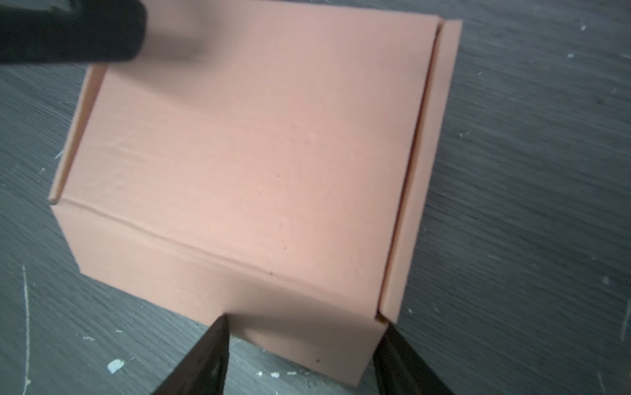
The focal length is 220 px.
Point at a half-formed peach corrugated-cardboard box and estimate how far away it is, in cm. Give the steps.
Location: (237, 194)
Edges: (71, 125), (423, 206)
Size in pixels = sqrt((423 - 71)^2 + (206 - 125)^2) = 361 px
Real size ≈ 14.4 cm
Depth = focal length * real size / size in pixels = 220 * 14.4 / 361 = 8.8 cm
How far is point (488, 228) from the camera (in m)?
0.105
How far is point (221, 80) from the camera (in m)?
0.087
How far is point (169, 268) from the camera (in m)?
0.089
